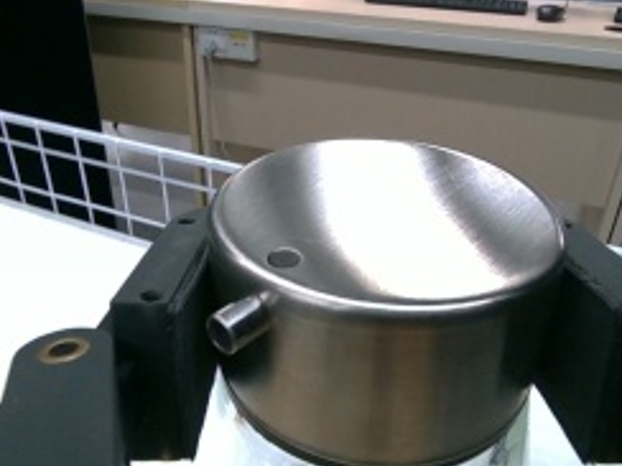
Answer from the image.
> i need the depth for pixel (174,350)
7.1 centimetres.
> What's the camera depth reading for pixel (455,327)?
6.3 centimetres.
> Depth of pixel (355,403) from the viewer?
6.7 centimetres.
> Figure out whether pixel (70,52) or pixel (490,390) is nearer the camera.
Pixel (490,390).
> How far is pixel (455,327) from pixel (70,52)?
134.0 centimetres.
